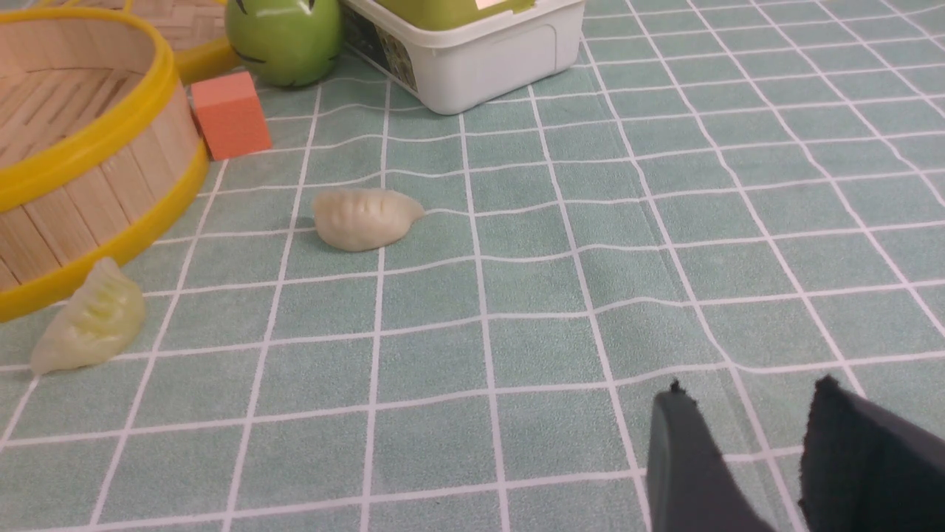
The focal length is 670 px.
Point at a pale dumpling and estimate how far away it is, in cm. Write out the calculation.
Location: (365, 216)
Endpoints: (314, 220), (416, 220)
Span in pixels = 416 - 314 = 102 px
Actual span ≈ 5.1 cm
Distance = focal length * actual span / span in pixels = 670 * 5.1 / 102 = 33.5 cm
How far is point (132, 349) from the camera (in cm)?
29.6
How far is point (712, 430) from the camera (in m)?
0.249
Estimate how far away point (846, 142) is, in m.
0.388
